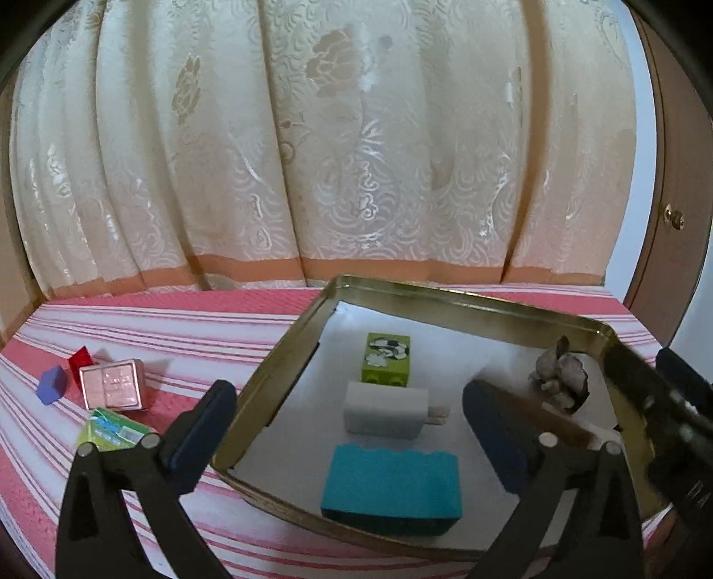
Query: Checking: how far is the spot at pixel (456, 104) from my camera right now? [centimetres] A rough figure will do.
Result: 22 cm
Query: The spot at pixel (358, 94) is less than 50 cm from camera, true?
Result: yes
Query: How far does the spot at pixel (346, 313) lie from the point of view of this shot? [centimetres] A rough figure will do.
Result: 26 cm
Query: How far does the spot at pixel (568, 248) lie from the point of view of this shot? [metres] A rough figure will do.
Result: 0.31 m
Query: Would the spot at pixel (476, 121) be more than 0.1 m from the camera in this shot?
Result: yes
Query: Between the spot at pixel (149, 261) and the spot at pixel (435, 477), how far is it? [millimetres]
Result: 392 mm
